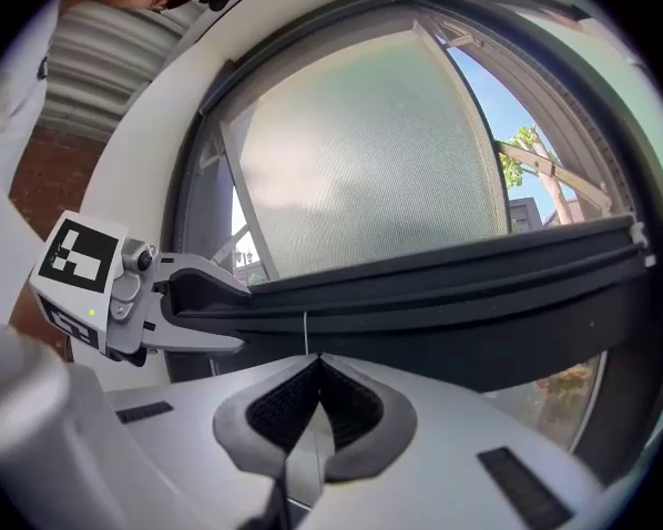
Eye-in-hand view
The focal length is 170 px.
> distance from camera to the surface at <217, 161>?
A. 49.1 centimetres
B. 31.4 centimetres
A
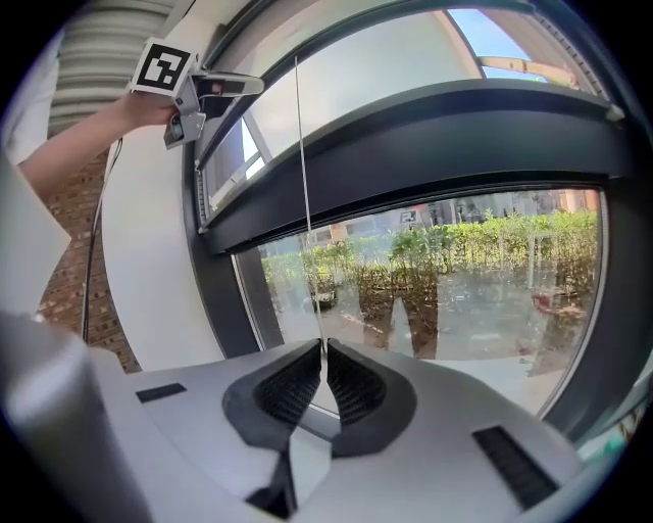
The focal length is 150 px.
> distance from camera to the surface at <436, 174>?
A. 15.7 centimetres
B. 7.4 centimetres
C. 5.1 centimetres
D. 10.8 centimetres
D
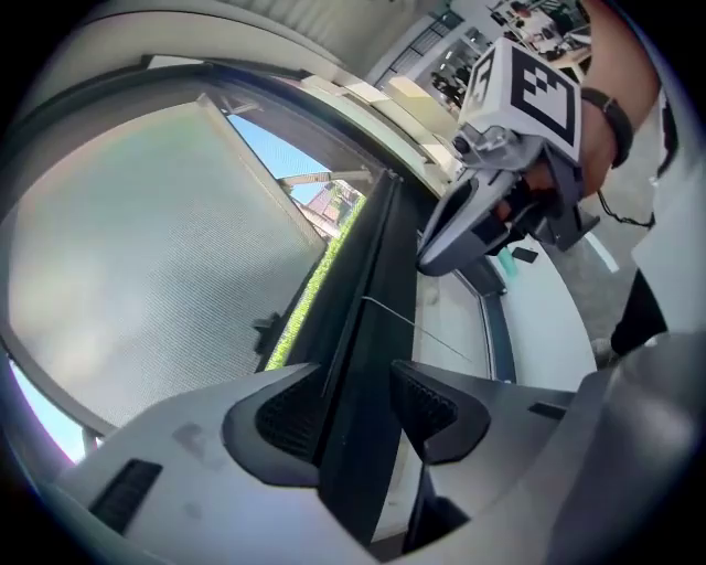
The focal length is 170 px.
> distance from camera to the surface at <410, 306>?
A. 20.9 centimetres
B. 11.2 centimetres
A
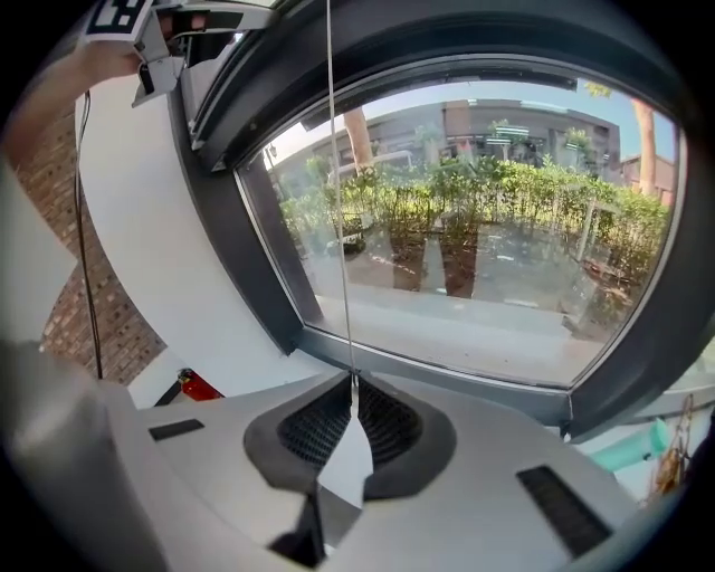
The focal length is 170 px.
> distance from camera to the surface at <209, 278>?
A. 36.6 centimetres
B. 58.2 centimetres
A
